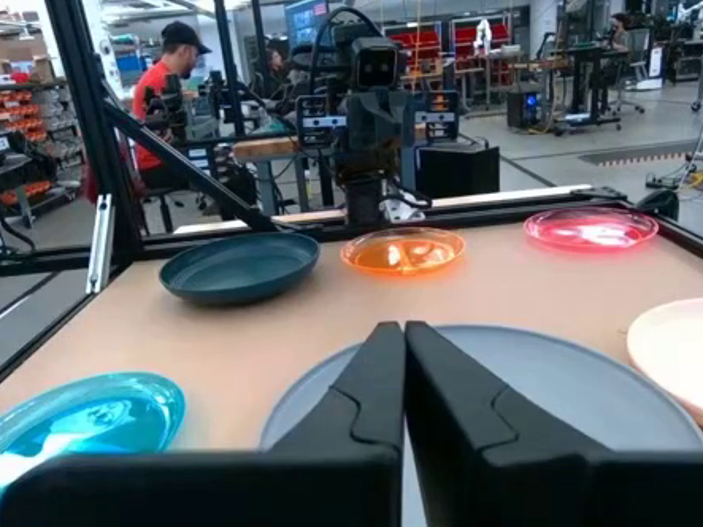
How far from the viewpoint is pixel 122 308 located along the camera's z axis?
60.8 centimetres

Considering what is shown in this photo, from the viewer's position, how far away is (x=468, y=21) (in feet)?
14.85

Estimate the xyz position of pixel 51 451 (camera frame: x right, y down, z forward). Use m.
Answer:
(-0.216, 0.136, 0.366)

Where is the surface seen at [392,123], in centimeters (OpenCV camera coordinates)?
(4.2, -14.4, 53.0)

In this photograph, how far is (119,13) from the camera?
374.7 cm

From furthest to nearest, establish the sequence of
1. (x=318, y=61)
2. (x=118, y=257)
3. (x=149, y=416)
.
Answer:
(x=118, y=257) > (x=318, y=61) > (x=149, y=416)

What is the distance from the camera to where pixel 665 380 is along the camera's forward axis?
36.4 centimetres

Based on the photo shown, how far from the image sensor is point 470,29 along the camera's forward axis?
15.178ft

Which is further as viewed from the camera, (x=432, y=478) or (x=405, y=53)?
(x=405, y=53)

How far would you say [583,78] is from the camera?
181.07 inches

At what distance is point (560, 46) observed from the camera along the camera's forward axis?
14.811ft

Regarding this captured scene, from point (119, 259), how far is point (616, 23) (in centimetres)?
504.0

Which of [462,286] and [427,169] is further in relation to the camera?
[427,169]

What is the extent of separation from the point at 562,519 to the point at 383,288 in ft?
1.78

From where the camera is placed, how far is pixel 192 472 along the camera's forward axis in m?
0.04

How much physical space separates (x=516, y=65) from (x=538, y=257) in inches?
178.30

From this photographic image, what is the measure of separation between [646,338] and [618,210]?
1.222 ft

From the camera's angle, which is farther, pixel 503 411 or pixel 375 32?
pixel 375 32

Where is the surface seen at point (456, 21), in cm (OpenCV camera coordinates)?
(91.3, -210.8, 449.8)

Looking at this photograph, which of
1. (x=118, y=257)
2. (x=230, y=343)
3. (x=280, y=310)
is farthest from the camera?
(x=118, y=257)

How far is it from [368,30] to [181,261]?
0.37 metres

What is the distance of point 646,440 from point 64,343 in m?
0.53

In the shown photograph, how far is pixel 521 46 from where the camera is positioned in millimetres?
4683
